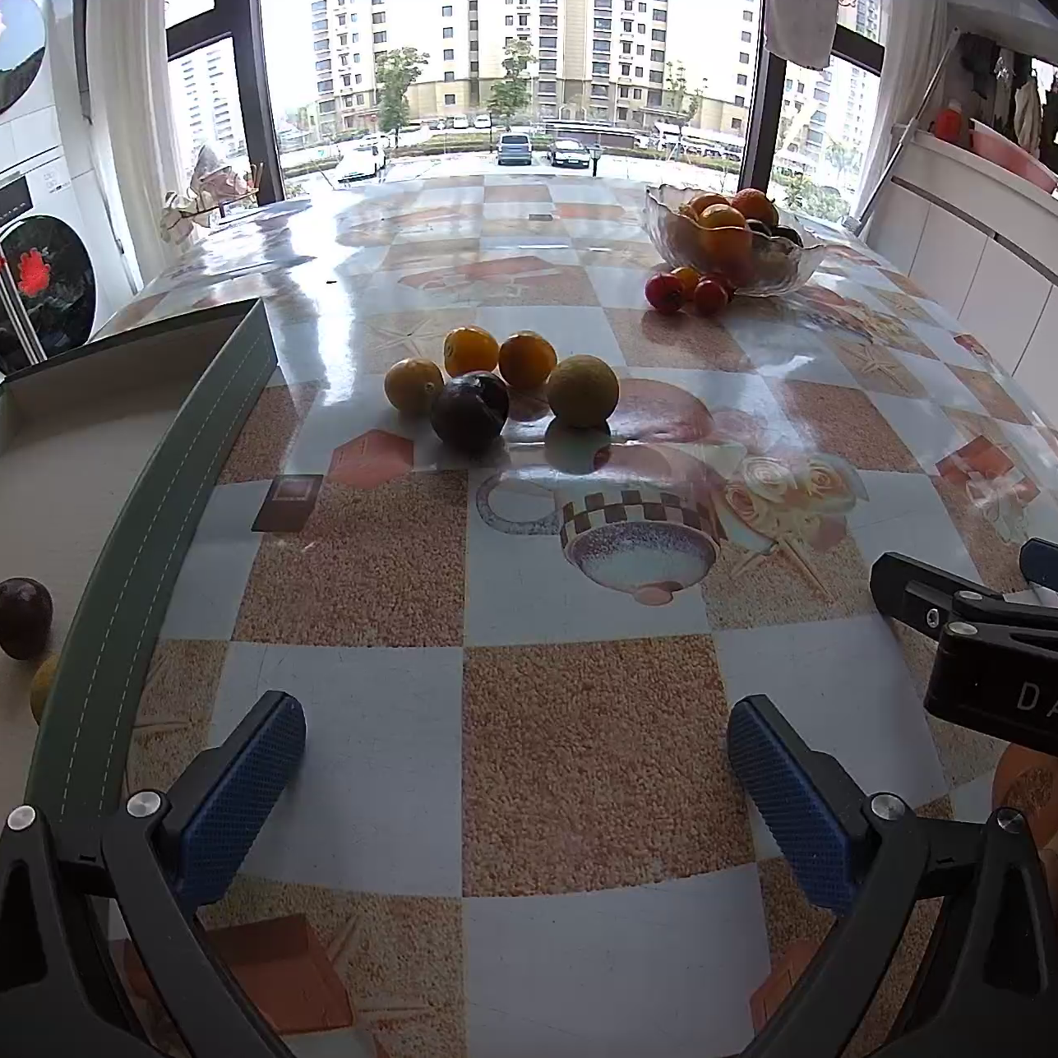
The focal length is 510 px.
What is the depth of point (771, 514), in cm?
15.5
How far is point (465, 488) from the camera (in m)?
0.161
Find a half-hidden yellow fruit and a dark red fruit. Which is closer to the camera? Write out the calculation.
Half-hidden yellow fruit: pixel (469, 347), depth ≈ 18.5 cm
Dark red fruit: pixel (666, 295), depth ≈ 23.5 cm
Compare the depths: 18.5 < 23.5
Closer: half-hidden yellow fruit
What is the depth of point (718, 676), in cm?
12.1
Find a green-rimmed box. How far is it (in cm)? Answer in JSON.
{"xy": [81, 477], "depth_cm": 16.7}
